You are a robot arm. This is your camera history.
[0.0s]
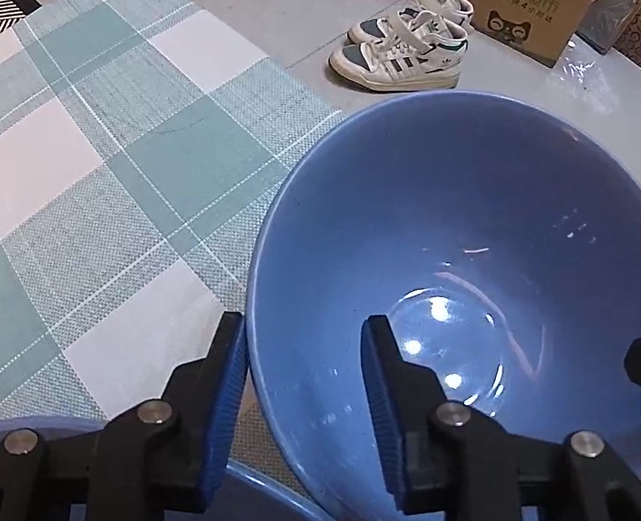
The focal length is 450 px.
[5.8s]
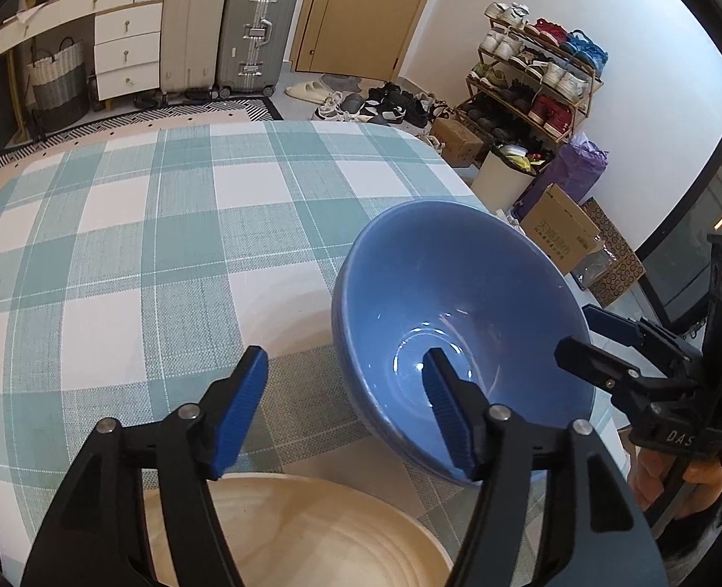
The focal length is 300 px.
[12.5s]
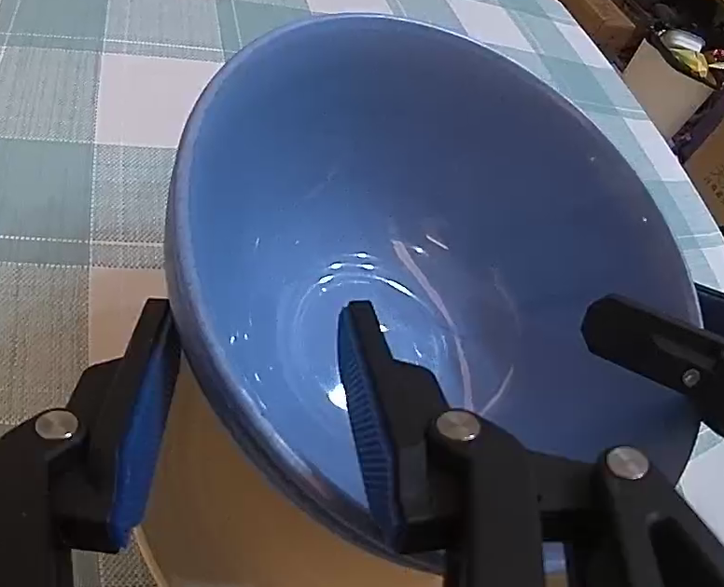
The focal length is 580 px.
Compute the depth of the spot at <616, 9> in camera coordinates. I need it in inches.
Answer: Around 72.4 in.
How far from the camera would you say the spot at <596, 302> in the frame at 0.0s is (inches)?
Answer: Around 7.6 in.
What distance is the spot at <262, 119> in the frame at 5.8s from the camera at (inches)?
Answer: Around 54.8 in.
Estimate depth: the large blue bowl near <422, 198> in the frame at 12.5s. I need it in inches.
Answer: Around 8.1 in.
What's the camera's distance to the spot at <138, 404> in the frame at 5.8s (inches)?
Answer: Around 6.9 in.
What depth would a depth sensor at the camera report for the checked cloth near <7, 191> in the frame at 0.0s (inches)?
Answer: Around 9.9 in.
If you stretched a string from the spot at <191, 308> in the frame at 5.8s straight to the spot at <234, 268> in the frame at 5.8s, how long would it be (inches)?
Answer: Around 2.3 in.
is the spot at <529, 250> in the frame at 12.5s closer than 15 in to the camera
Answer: Yep.
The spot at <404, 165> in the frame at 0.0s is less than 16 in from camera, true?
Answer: Yep.
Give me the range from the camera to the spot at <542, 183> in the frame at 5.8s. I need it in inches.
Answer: Around 55.6 in.
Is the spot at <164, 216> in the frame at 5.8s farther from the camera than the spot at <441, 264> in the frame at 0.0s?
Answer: Yep.
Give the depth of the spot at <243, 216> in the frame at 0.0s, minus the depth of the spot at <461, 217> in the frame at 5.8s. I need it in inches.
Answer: 2.6 in.
